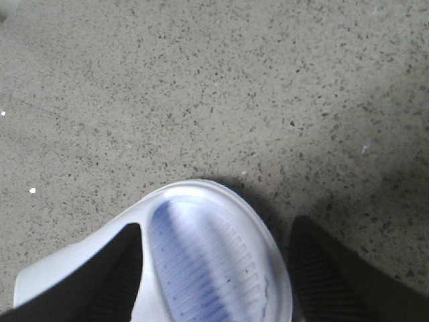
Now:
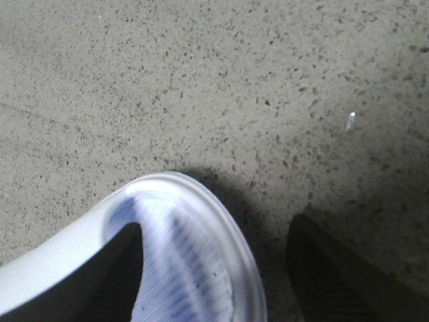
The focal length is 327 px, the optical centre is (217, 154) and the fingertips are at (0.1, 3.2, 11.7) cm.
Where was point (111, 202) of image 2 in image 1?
[152, 204]
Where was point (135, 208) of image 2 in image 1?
[169, 210]
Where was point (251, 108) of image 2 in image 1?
[277, 127]
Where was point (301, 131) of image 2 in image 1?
[322, 151]
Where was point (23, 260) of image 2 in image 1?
[70, 252]
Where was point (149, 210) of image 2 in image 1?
[183, 212]
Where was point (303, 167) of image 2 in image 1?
[324, 182]
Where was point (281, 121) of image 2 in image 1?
[304, 141]
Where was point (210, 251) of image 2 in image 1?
[243, 250]
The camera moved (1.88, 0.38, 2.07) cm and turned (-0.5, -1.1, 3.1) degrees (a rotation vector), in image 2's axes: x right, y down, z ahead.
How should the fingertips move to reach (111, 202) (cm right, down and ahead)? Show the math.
Match in image 1: (152, 204)
Lens distortion: small
With the camera's turn undone = (152, 204) rotated by (0.5, 1.1, -3.1) degrees = (161, 204)
Disparity in x = 161 - 111 = 50 px
Pixels from centre = 161 - 217 = -56 px
Depth = (focal length × move right - pixels from centre × move ahead) / disparity = (327 × 1.88 - (-56) × 2.07) / 50 = (614.76 - (-115.92)) / 50 = 730.68 / 50 = 14.6 cm
Right of the camera = (x - centre x) × depth / focal length = (111 - 217) × 14.6 / 327 = -4.7 cm
Down from the camera = (y - centre y) × depth / focal length = (202 - 154) × 14.6 / 327 = 2.1 cm
From the fingertips = (right, down, depth) - fingertips = (-4.7, 2.1, 14.6) - (0.1, 3.2, 11.7) = (-4.8, -1.1, 2.9) cm
If I closed now, would that point be between the fingertips? no
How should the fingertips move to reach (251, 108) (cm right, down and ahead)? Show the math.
Match in image 1: (277, 127)
Lens distortion: small
With the camera's turn undone = (277, 127) rotated by (0.5, 1.1, -3.1) degrees = (282, 121)
Disparity in x = 282 - 251 = 31 px
Pixels from centre = 282 - 217 = 65 px
Depth = (focal length × move right - pixels from centre × move ahead) / disparity = (327 × 1.88 - 65 × 2.07) / 31 = (614.76 - 134.55) / 31 = 480.21 / 31 = 15.5 cm
Right of the camera = (x - centre x) × depth / focal length = (251 - 217) × 15.5 / 327 = 1.6 cm
Down from the camera = (y - centre y) × depth / focal length = (108 - 154) × 15.5 / 327 = -2.2 cm
From the fingertips = (right, down, depth) - fingertips = (1.6, -2.2, 15.5) - (0.1, 3.2, 11.7) = (1.5, -5.4, 3.8) cm
If I closed now, would that point be between the fingertips? no
